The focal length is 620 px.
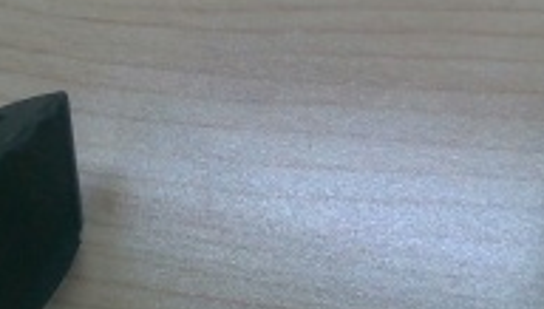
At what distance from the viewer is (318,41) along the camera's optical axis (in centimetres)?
11.5

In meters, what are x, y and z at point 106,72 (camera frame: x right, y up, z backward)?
(-0.031, 0.015, -0.115)

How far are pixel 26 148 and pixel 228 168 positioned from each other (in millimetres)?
40

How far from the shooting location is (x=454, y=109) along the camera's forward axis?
0.109 metres

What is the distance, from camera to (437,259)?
100 mm

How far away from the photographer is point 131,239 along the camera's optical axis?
0.342 ft

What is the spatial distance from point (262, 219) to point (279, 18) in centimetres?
3.9

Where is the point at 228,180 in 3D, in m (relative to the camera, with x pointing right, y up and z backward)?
(-0.007, -0.004, -0.107)

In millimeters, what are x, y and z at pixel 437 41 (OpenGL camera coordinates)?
(32, 22, -114)

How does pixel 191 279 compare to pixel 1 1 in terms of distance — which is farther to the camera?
pixel 1 1

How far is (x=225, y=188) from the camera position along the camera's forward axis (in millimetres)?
106

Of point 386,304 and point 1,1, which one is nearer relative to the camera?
point 386,304

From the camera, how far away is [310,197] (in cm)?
10.5

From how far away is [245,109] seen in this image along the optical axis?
11.1 centimetres

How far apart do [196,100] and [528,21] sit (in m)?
0.065

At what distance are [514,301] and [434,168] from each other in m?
0.024

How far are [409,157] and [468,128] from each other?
12mm

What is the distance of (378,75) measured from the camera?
0.369ft

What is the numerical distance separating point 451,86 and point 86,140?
66mm

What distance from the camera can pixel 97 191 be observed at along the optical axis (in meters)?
0.107
